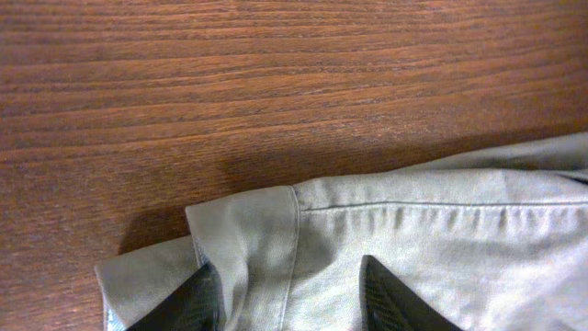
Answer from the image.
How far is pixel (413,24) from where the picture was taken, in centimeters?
15.0

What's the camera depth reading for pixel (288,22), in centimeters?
13.5

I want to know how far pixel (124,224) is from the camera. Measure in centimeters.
11.4

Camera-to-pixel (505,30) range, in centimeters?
16.4

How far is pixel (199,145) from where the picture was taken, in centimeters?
12.2

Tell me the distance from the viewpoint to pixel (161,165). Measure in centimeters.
11.8

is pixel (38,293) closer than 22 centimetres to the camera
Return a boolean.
True

